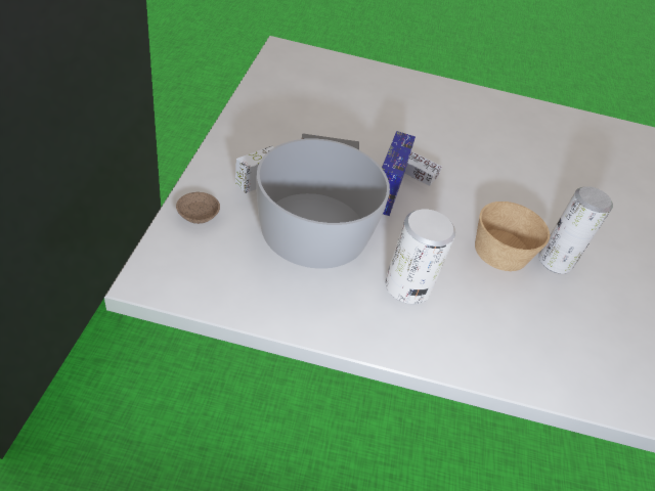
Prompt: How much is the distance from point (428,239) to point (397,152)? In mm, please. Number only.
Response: 232

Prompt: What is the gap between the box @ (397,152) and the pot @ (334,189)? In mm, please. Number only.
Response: 11

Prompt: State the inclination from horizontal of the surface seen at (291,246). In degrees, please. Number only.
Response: 81

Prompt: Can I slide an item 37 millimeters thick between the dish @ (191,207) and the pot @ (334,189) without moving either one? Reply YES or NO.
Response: YES

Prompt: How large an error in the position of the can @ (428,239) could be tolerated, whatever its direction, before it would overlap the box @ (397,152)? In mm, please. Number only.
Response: 112

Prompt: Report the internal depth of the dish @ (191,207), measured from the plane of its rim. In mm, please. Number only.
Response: 11

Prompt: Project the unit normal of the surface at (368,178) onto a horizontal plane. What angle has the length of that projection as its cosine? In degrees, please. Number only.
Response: 5

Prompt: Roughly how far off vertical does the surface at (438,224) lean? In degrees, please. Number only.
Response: 90

